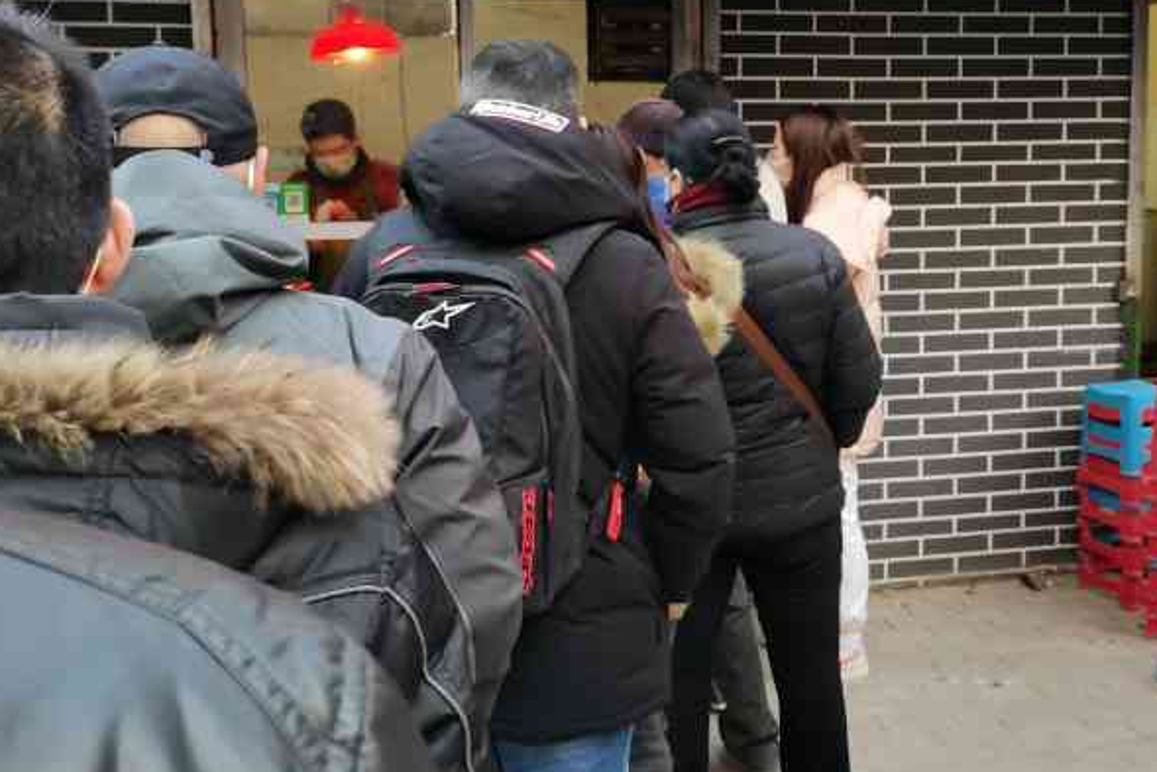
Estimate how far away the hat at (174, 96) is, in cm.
161.5
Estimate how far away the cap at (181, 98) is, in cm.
161.5
